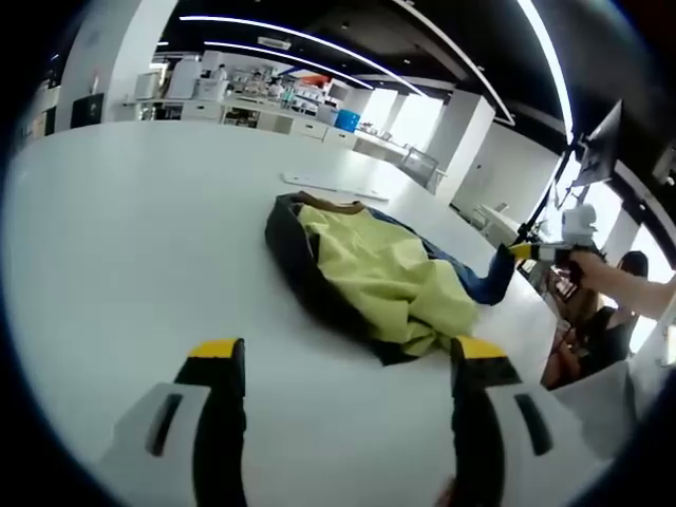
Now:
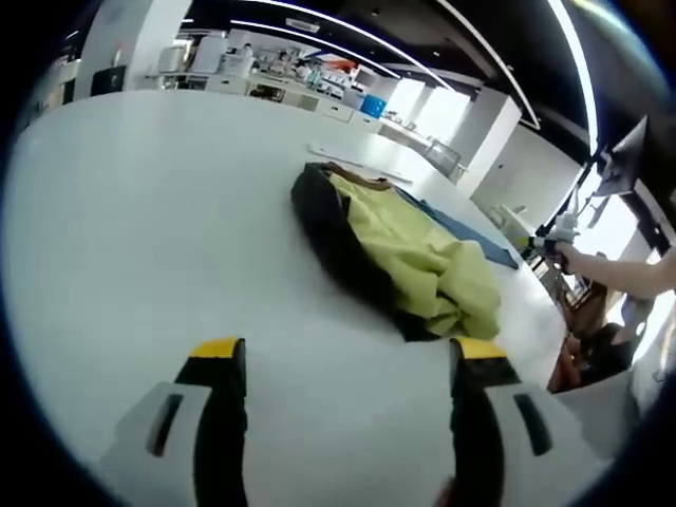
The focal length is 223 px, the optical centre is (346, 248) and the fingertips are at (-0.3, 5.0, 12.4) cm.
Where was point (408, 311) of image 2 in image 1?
[381, 339]
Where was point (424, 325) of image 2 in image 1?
[400, 348]
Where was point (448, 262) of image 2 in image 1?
[418, 287]
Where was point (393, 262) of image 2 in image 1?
[361, 297]
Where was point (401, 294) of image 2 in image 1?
[372, 325]
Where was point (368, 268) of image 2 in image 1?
[338, 304]
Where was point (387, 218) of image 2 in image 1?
[358, 244]
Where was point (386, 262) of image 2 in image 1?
[354, 298]
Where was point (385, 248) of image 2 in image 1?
[352, 284]
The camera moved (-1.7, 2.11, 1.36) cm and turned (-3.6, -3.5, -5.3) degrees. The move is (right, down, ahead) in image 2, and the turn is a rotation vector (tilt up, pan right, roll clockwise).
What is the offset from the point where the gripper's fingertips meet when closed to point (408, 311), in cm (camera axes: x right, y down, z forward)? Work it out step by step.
In image 1: (381, 339)
Lens distortion: small
With the camera's turn undone = (381, 339) rotated by (3.6, 3.5, 5.3) degrees = (386, 327)
Shift in x = 386 - 408 = -22 px
Pixels from centre = 386 - 346 = 40 px
Depth = (focal length * move right - pixels from centre * move ahead) / shift = (223 * (-1.7) - 40 * 1.36) / (-22) = (-379.1 - 54.4) / (-22) = -433.5 / (-22) = 19.7 cm
Right of the camera: about 5.8 cm
Down from the camera: about 5.8 cm
Offset = (right, down, depth) - fingertips = (5.8, 5.8, 19.7) - (-0.3, 5.0, 12.4) = (6.1, 0.8, 7.3) cm
Would the fingertips close on that exact spot? no
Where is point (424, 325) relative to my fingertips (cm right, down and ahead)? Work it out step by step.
In image 1: (400, 348)
Lens distortion: too large to triangulate
Estimated depth: about 19.9 cm
Right of the camera: about 7.6 cm
Down from the camera: about 7.4 cm
Offset = (right, down, depth) - fingertips = (7.6, 7.4, 19.9) - (-0.3, 5.0, 12.4) = (7.9, 2.4, 7.5) cm
Would the fingertips close on that exact spot? no
